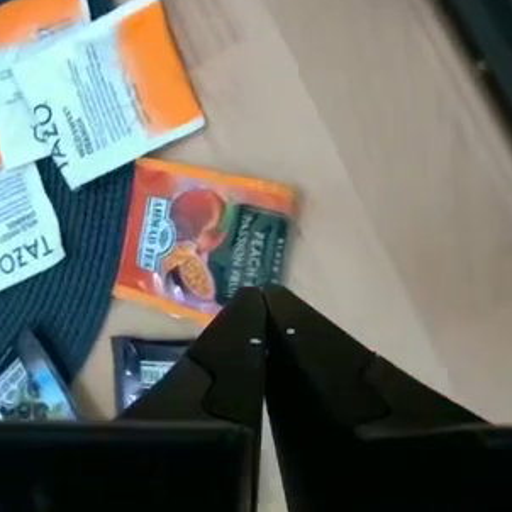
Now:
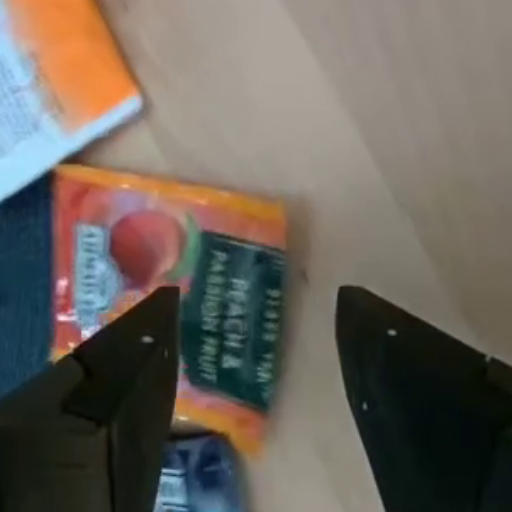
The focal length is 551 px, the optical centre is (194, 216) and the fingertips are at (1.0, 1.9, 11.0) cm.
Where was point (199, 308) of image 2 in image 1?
[232, 252]
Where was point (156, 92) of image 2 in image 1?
[212, 116]
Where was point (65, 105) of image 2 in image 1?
[152, 119]
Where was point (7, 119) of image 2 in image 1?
[107, 124]
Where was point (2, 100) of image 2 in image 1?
[105, 112]
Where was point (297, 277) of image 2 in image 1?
[295, 233]
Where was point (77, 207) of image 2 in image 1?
[149, 186]
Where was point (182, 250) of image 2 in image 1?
[222, 215]
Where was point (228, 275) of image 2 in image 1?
[251, 230]
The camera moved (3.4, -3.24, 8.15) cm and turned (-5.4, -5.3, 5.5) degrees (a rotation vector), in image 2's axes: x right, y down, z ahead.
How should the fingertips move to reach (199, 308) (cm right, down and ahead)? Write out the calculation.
In image 1: (232, 252)
Lens distortion: small
Corrected for the turn = (232, 252) rotated by (5.4, 5.3, -5.5) degrees = (284, 194)
Parallax in y = 194 - 308 = -114 px
Pixels from centre = 194 - 216 = -22 px
Depth = (focal length * move down - pixels from centre * move ahead) / parallax = (551 * (-3.24) - (-22) * 8.15) / (-114) = (-1785.24 - (-179.3)) / (-114) = -1605.94 / (-114) = 14.1 cm
Right of the camera = (x - centre x) * depth / focal length = (199 - 194) * 14.1 / 551 = 0.1 cm
Down from the camera = (y - centre y) * depth / focal length = (308 - 216) * 14.1 / 551 = 2.4 cm
From the fingertips = (right, down, depth) - fingertips = (0.1, 2.4, 14.1) - (1.0, 1.9, 11.0) = (-0.9, 0.5, 3.1) cm
Between the fingers? no
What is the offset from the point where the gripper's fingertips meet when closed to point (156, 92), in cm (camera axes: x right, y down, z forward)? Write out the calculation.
In image 1: (212, 116)
Lens distortion: small
Corrected for the turn = (212, 116) rotated by (5.4, 5.3, -5.5) degrees = (252, 57)
Parallax in x = 252 - 156 = 96 px
Pixels from centre = 252 - 194 = 58 px
Depth = (focal length * move right - pixels from centre * move ahead) / parallax = (551 * 3.4 - 58 * 8.15) / 96 = (1873.4 - 472.7) / 96 = 1400.7 / 96 = 14.6 cm
Right of the camera = (x - centre x) * depth / focal length = (156 - 194) * 14.6 / 551 = -1.0 cm
Down from the camera = (y - centre y) * depth / focal length = (92 - 216) * 14.6 / 551 = -3.3 cm
From the fingertips = (right, down, depth) - fingertips = (-1.0, -3.3, 14.6) - (1.0, 1.9, 11.0) = (-2.0, -5.2, 3.6) cm
Between the fingers? no
